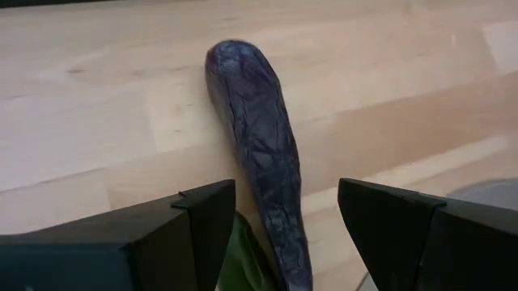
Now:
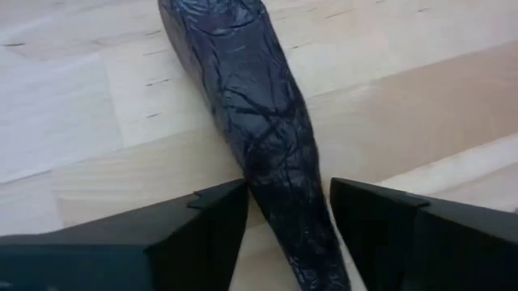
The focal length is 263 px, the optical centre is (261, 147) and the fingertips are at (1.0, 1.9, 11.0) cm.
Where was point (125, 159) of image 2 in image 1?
[157, 162]
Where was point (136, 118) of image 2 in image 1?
[166, 132]
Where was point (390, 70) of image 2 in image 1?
[348, 107]
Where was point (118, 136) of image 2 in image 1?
[152, 145]
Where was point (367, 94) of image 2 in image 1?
[332, 123]
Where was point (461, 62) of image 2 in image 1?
[398, 105]
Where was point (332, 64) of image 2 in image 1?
[309, 99]
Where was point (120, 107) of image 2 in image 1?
[154, 124]
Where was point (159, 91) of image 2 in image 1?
[183, 113]
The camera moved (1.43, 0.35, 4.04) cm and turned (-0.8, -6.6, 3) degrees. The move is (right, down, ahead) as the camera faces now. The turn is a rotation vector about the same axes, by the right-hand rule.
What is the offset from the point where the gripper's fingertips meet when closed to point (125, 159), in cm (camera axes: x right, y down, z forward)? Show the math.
Match in image 1: (157, 162)
Lens distortion: small
Corrected for the turn = (157, 162) rotated by (0.8, 6.6, -3) degrees = (191, 162)
Disparity in x = 191 - 125 = 66 px
Pixels from centre = 191 - 261 = -70 px
Depth = (focal length * move right - pixels from centre * move ahead) / disparity = (263 * 1.43 - (-70) * 4.04) / 66 = (376.09 - (-282.8)) / 66 = 658.89 / 66 = 10.0 cm
Right of the camera = (x - centre x) * depth / focal length = (125 - 261) * 10.0 / 263 = -5.2 cm
Down from the camera = (y - centre y) * depth / focal length = (159 - 147) * 10.0 / 263 = 0.5 cm
Offset = (right, down, depth) - fingertips = (-5.2, 0.5, 10.0) - (1.0, 1.9, 11.0) = (-6.2, -1.4, -1.0) cm
Between the fingers? no
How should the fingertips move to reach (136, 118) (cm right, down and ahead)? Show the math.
Match in image 1: (166, 132)
Lens distortion: small
Corrected for the turn = (166, 132) rotated by (0.8, 6.6, -3) degrees = (198, 133)
Disparity in x = 198 - 136 = 62 px
Pixels from centre = 198 - 261 = -63 px
Depth = (focal length * move right - pixels from centre * move ahead) / disparity = (263 * 1.43 - (-63) * 4.04) / 62 = (376.09 - (-254.52)) / 62 = 630.61 / 62 = 10.2 cm
Right of the camera = (x - centre x) * depth / focal length = (136 - 261) * 10.2 / 263 = -4.8 cm
Down from the camera = (y - centre y) * depth / focal length = (118 - 147) * 10.2 / 263 = -1.1 cm
Offset = (right, down, depth) - fingertips = (-4.8, -1.1, 10.2) - (1.0, 1.9, 11.0) = (-5.8, -3.0, -0.8) cm
Between the fingers? no
